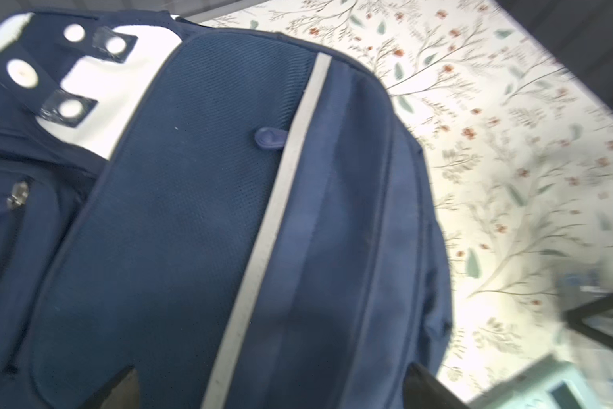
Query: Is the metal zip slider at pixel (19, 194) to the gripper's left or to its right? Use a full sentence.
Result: With the gripper as reference, the metal zip slider at pixel (19, 194) sits to the left.
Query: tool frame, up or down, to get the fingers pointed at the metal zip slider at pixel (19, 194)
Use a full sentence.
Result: In the tool frame, the vertical direction toward the metal zip slider at pixel (19, 194) is up.
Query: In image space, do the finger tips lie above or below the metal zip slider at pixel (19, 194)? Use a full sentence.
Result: In the frame, the finger tips are below the metal zip slider at pixel (19, 194).
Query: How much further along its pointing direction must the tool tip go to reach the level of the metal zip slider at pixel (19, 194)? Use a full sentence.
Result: Ignoring sideways offset, the metal zip slider at pixel (19, 194) is ahead of the fingertips along the gripper's axis by 3.8 inches.
